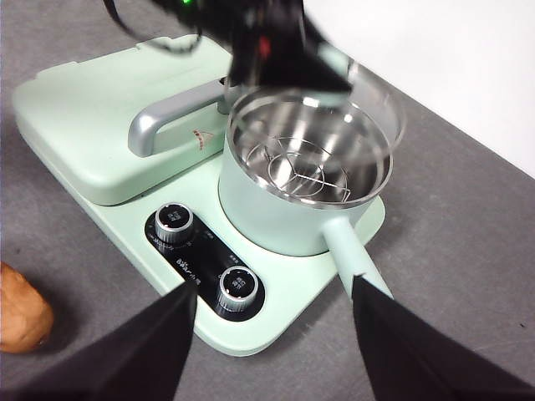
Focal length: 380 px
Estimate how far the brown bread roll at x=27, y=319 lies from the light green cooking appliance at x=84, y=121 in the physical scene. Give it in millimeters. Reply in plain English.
About 184 mm, straight-line.

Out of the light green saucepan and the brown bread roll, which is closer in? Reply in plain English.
Pretty sure it's the brown bread roll.

